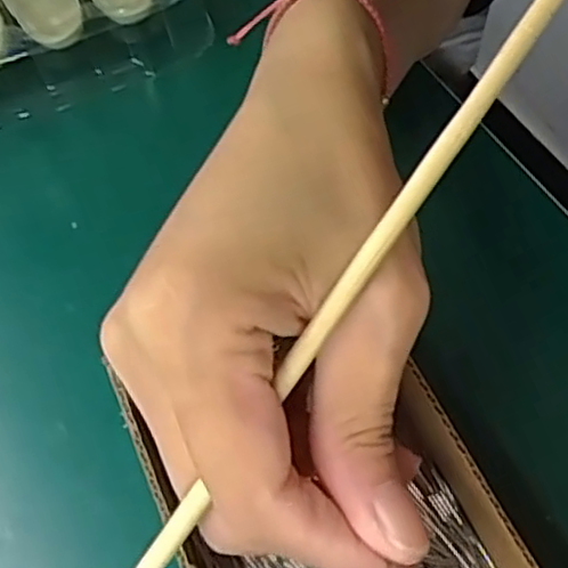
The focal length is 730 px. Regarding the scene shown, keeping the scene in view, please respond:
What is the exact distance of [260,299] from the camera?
15.2 centimetres

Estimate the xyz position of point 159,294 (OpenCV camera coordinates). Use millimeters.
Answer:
(-24, 2, 148)

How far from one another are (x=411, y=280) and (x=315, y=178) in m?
0.031

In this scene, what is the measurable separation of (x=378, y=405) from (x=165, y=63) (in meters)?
0.212

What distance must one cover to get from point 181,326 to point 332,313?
33mm

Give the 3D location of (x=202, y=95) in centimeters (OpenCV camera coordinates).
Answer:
(-3.7, -8.8, 34.3)

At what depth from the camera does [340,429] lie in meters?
0.164

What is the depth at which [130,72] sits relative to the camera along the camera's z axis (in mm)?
321

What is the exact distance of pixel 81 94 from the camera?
319 millimetres

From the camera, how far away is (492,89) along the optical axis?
0.154m

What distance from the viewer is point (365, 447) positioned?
0.163 m

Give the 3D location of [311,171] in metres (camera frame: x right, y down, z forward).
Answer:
(0.007, -0.026, 0.165)

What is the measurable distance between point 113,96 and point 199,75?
1.52 inches

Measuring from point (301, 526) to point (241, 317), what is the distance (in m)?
0.043

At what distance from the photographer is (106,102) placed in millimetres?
325

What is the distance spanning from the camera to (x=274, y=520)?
0.487 ft

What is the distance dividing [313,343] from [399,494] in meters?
0.038

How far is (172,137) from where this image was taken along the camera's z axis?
1.162 ft
